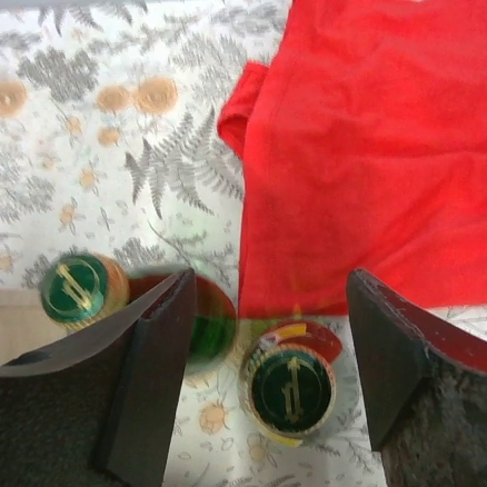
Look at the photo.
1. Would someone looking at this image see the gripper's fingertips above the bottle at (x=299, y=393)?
Yes.
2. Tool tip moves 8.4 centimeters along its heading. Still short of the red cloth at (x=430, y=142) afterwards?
yes
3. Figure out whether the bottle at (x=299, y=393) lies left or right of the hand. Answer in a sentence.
Pretty sure it's right.
